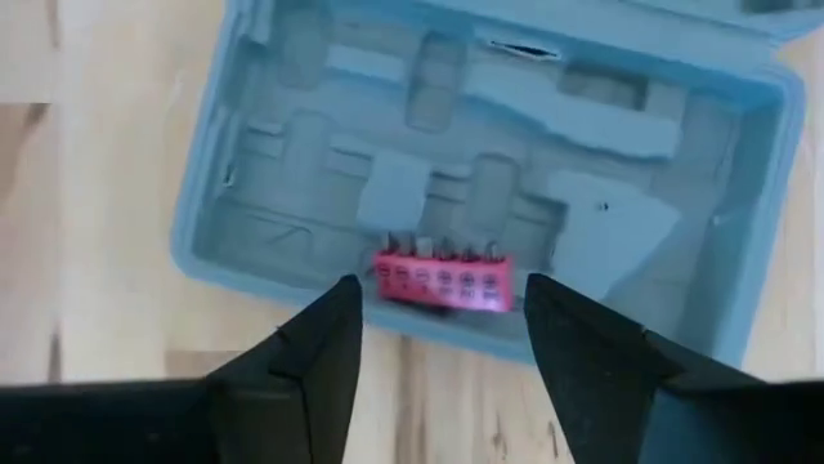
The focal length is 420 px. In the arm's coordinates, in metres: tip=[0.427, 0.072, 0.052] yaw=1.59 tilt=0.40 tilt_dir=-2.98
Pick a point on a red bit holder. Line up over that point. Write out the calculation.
Red bit holder: at (456, 284)
Where the gripper would land: (447, 290)
Offset right in the picture: about 0.003 m
Offset up in the picture: about 0.003 m
Picture right, in the arm's axes = (cos(yaw), sin(yaw)) = (cos(1.59), sin(1.59)) = (-0.019, 1.000)
Picture up, in the arm's axes = (-sin(yaw), cos(yaw)) = (-1.000, -0.019)
Move = offset right * picture right + offset up * picture up = 0.003 * (-0.019, 1.000) + 0.003 * (-1.000, -0.019) = (-0.003, 0.003) m
Goal = tip + move = (0.427, 0.072) + (-0.003, 0.003) = (0.424, 0.075) m
Distance to move = sqrt((-0.003)^2 + 0.003^2) = 0.004 m
Lined up already (within 0.02 m)? 0.004 < 0.02, so yes
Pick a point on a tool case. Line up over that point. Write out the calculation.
Tool case: at (571, 129)
Where the gripper would land: (447, 290)
Offset right in the picture: about 0.045 m
Offset up in the picture: about 0.057 m
Picture right, in the arm's axes = (cos(yaw), sin(yaw)) = (cos(1.59), sin(1.59)) = (-0.019, 1.000)
Picture up, in the arm's axes = (-sin(yaw), cos(yaw)) = (-1.000, -0.019)
Move = offset right * picture right + offset up * picture up = 0.045 * (-0.019, 1.000) + 0.057 * (-1.000, -0.019) = (-0.058, 0.044) m
Goal = tip + move = (0.427, 0.072) + (-0.058, 0.044) = (0.369, 0.116) m
Distance to move = sqrt((-0.058)^2 + 0.044^2) = 0.073 m
Lined up already (within 0.02 m)? 0.073 >= 0.02, so no
